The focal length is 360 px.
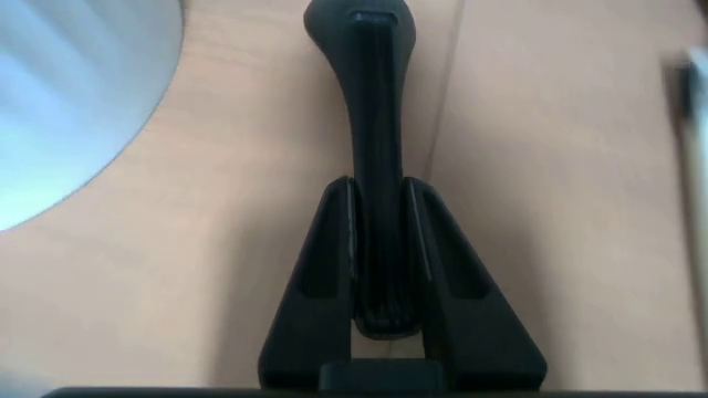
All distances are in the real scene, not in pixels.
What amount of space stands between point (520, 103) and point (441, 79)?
0.132 feet

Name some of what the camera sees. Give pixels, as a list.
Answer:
- black utensil handle (374, 144)
- holder (66, 100)

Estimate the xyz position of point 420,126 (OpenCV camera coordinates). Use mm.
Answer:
(32, -35, 170)

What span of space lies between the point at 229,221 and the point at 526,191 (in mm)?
132

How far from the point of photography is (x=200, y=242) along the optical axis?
0.512ft

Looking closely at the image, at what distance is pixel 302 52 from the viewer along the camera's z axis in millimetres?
175

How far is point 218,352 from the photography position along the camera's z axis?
0.459 feet

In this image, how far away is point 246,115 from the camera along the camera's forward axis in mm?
169

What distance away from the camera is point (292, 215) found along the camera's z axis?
15.7cm

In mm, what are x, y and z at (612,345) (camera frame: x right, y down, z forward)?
(97, 54, 133)

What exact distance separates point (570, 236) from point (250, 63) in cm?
16.4

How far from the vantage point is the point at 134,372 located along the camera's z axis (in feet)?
0.460

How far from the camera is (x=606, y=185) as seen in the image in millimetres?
156

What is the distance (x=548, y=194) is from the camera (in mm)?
158

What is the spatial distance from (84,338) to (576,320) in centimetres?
19.5
